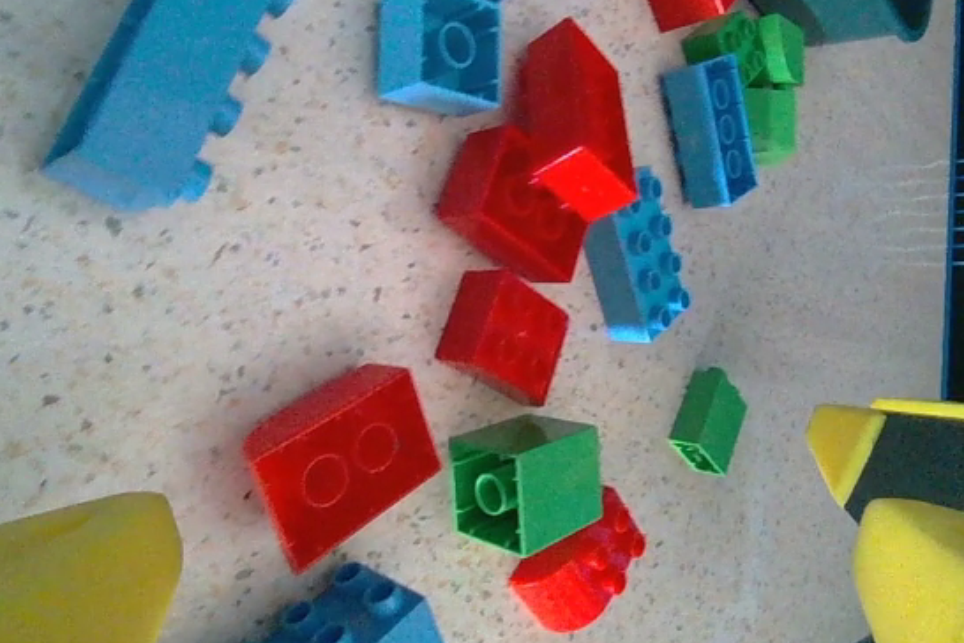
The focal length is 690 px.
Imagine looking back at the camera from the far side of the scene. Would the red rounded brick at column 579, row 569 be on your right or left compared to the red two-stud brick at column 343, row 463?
left
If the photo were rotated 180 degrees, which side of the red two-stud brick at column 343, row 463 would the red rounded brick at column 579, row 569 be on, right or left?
left
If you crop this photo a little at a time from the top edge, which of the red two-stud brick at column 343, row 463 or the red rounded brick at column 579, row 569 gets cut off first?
the red two-stud brick
